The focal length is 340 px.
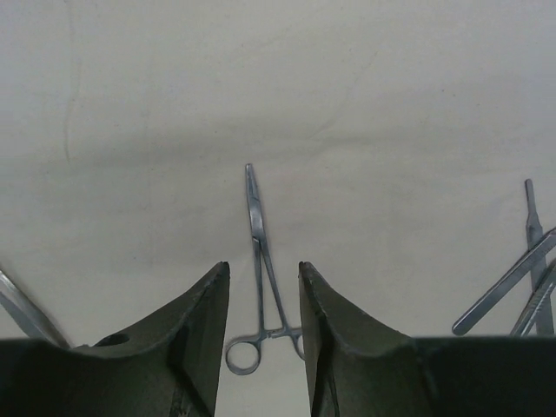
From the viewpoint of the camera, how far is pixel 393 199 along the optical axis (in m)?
0.204

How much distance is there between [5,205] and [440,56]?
0.254 meters

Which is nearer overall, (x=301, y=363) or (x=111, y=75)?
(x=111, y=75)

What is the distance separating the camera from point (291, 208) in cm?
20.0

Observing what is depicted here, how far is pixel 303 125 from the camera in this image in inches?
7.40

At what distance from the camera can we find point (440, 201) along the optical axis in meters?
0.207

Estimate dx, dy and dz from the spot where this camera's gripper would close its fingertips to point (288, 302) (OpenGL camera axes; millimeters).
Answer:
(11, -34, -69)

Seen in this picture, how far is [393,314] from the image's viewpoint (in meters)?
0.226

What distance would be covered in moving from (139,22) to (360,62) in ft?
0.377

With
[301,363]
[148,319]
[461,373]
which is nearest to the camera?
[461,373]

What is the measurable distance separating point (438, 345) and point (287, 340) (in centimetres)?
20.5

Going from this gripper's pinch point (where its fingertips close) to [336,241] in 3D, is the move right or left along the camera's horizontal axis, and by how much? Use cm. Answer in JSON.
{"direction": "right", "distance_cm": 4.1}

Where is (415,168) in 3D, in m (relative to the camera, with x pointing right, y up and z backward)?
(0.078, 0.026, -0.200)

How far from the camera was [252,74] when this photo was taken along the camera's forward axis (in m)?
0.178

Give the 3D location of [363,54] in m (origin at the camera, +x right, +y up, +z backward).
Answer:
(0.043, 0.084, -0.180)

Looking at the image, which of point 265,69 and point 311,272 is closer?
point 311,272

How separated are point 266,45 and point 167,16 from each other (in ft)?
0.167

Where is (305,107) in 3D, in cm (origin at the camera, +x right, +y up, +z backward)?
(1.2, 5.7, -18.5)

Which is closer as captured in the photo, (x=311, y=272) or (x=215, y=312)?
(x=215, y=312)

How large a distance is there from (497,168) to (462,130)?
3.4 cm

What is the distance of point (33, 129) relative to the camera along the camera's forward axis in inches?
6.96

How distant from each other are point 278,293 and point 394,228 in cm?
8.3

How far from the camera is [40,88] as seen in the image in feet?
0.564

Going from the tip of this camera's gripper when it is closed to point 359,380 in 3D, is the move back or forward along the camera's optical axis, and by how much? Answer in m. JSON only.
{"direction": "back", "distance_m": 0.100}

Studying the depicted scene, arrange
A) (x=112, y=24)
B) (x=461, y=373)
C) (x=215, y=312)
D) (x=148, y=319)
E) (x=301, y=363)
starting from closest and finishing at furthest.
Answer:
(x=461, y=373)
(x=148, y=319)
(x=215, y=312)
(x=112, y=24)
(x=301, y=363)

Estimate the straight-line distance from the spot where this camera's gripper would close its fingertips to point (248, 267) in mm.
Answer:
62

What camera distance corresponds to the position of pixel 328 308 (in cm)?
9.2
